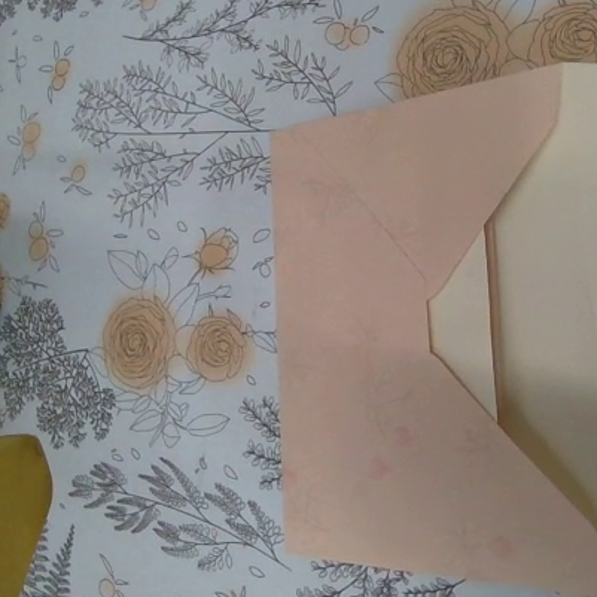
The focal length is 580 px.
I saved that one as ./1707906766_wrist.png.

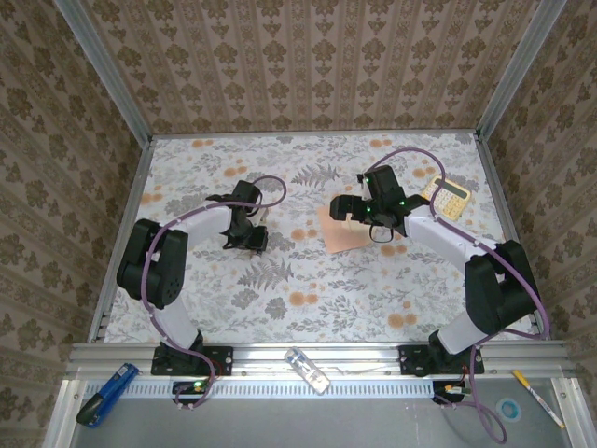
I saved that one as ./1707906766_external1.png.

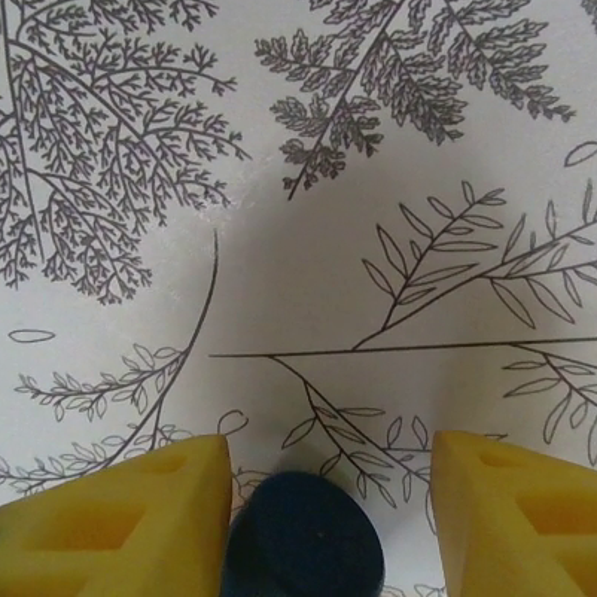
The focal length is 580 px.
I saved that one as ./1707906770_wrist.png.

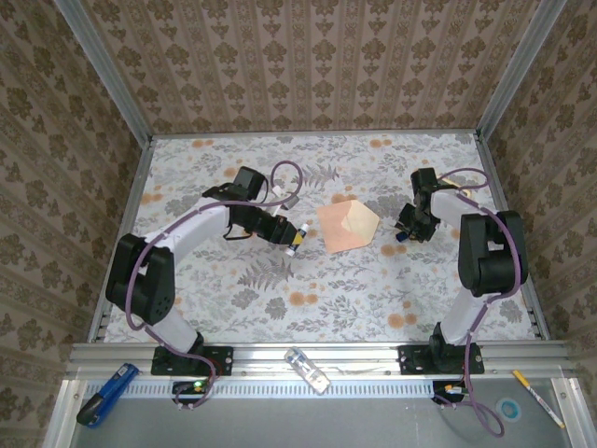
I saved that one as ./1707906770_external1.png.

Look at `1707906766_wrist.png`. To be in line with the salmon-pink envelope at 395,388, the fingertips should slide 2.4 centimetres to the right.
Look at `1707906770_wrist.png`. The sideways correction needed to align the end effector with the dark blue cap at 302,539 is 0.5 centimetres to the left.
